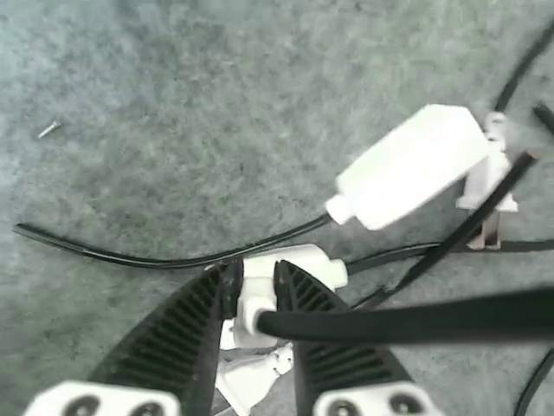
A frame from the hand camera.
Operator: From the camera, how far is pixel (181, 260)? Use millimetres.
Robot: 162 millimetres
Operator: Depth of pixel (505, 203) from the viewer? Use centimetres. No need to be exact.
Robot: 15 centimetres
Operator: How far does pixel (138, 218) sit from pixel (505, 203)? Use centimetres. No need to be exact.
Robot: 15 centimetres
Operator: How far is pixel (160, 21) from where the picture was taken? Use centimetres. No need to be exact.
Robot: 15 centimetres
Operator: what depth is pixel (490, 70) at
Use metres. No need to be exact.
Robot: 0.16 metres
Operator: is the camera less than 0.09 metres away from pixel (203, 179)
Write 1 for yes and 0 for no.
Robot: 0
